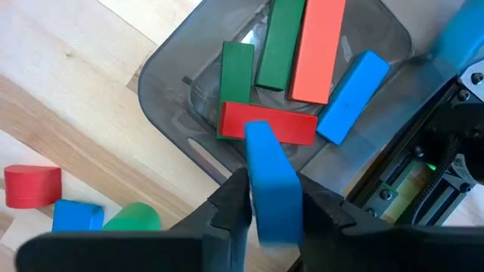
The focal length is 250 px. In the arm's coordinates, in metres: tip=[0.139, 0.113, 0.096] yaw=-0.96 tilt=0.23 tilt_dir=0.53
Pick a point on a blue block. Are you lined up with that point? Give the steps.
Blue block: at (271, 177)
Spot straight below the gripper: (268, 179)
Error right in the image ≈ -0.002 m
Error up in the image ≈ 0.009 m
Image right, in the arm's axes = (cos(yaw), sin(yaw)) = (cos(-0.96), sin(-0.96)) = (0.574, -0.819)
Image up, in the arm's axes = (-sin(yaw), cos(yaw)) = (0.819, 0.574)
Move = error right × image right + error up × image up = -0.002 × (0.574, -0.819) + 0.009 × (0.819, 0.574) = (0.006, 0.007) m
New position = tip + move = (0.139, 0.113) + (0.006, 0.007) = (0.145, 0.120) m
Length of the move = √(0.006² + 0.007²) = 0.009 m
Lined up (within 0.02 m)? 0.009 < 0.02, so yes
